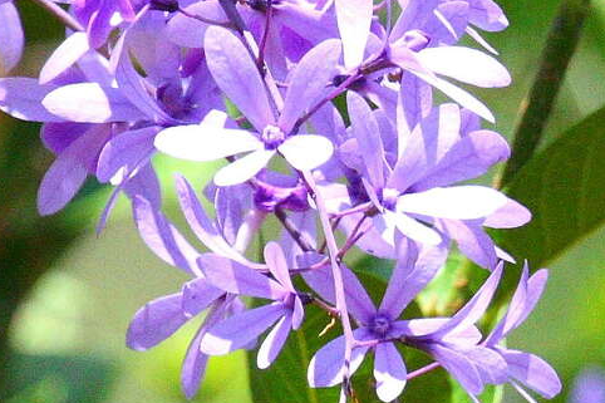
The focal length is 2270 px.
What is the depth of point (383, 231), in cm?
35.8
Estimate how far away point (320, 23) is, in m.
0.370
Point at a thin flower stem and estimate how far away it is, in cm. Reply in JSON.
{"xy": [338, 278], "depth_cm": 34.5}
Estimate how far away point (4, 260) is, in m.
0.584
